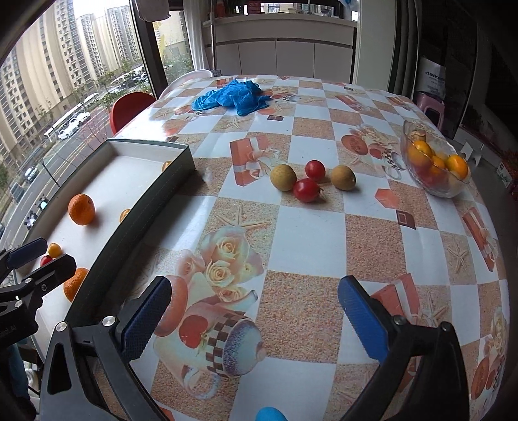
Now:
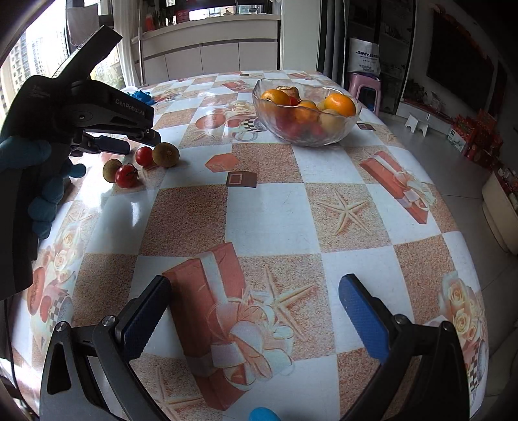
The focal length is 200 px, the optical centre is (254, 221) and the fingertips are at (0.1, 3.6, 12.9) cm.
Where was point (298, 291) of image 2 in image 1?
[441, 309]
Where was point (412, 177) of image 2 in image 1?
[488, 233]
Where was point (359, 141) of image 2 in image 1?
[460, 194]
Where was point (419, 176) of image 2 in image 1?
[491, 233]
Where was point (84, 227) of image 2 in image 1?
[254, 236]
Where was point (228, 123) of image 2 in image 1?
[372, 152]
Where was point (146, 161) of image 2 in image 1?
[319, 177]
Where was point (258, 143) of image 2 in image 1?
[404, 184]
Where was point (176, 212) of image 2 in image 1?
[370, 242]
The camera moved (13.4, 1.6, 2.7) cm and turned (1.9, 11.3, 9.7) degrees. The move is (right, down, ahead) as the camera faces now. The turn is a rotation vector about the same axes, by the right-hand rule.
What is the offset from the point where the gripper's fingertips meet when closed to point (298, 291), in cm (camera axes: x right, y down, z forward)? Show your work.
In image 1: (441, 309)
Lens distortion: too large to triangulate
Estimated depth ≈ 11.0 cm
Right of the camera ≈ 2.6 cm
Down from the camera ≈ 4.1 cm
Offset = (right, down, depth) - fingertips = (2.6, 4.1, 11.0) - (0.1, 3.6, 12.9) = (2.5, 0.5, -1.9) cm
Would the fingertips close on that exact spot? maybe
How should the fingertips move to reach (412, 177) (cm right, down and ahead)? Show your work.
In image 1: (488, 233)
Lens distortion: too large to triangulate
Estimated depth ≈ 16.5 cm
Right of the camera ≈ 17.6 cm
Down from the camera ≈ -4.8 cm
Offset = (right, down, depth) - fingertips = (17.6, -4.8, 16.5) - (0.1, 3.6, 12.9) = (17.5, -8.4, 3.6) cm
Would the fingertips close on that exact spot? no
